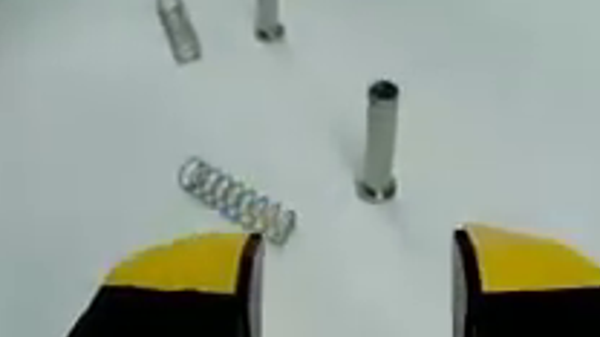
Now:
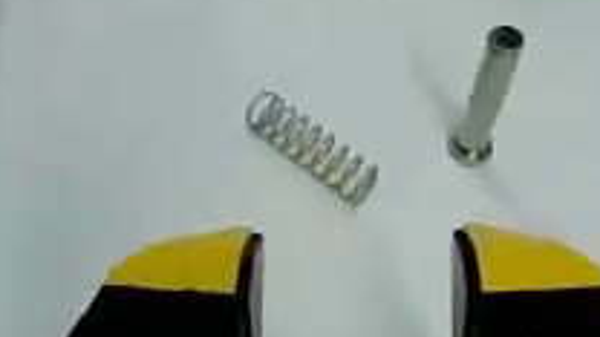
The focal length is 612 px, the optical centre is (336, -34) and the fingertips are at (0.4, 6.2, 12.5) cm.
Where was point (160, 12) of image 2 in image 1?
[98, 99]
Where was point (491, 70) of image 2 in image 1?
[378, 119]
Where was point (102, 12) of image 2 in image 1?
[50, 104]
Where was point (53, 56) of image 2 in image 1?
[11, 146]
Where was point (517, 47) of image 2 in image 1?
[394, 98]
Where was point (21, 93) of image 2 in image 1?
out of view
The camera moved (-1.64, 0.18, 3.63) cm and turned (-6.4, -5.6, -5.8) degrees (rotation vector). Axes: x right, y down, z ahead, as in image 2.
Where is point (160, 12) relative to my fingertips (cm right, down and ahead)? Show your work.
In image 1: (98, 99)
Lens distortion: too large to triangulate
Depth ~ 26.4 cm
Right of the camera ~ -7.9 cm
Down from the camera ~ 2.1 cm
From the fingertips = (right, down, depth) - fingertips = (-7.9, 2.1, 26.4) - (0.4, 6.2, 12.5) = (-8.3, -4.1, 13.9) cm
Would closing now pinch that exact spot? no
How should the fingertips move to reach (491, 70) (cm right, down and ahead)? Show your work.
In image 1: (378, 119)
Lens distortion: too large to triangulate
Depth ~ 18.1 cm
Right of the camera ~ 4.7 cm
Down from the camera ~ 3.2 cm
From the fingertips = (right, down, depth) - fingertips = (4.7, 3.2, 18.1) - (0.4, 6.2, 12.5) = (4.3, -3.0, 5.6) cm
Would closing now pinch that exact spot? no
